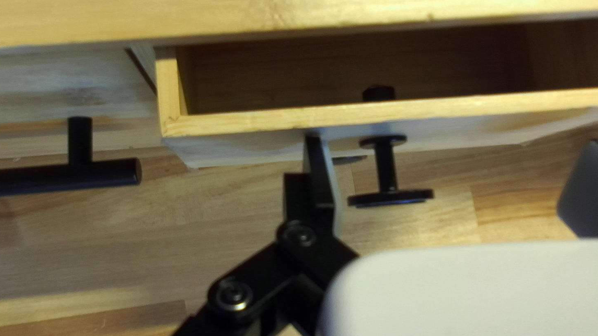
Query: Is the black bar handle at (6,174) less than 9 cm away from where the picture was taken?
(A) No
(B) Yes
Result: (A)
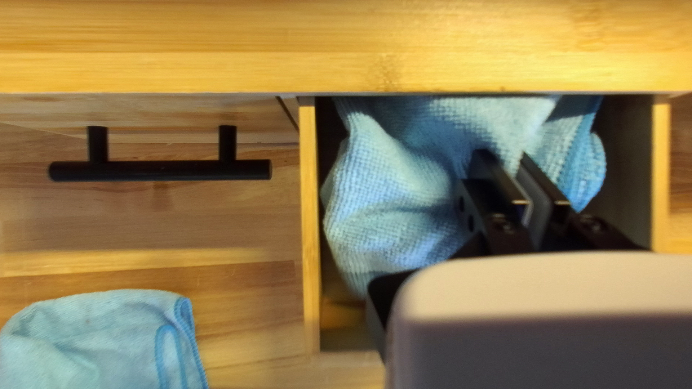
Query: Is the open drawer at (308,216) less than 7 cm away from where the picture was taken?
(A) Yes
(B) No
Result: (B)
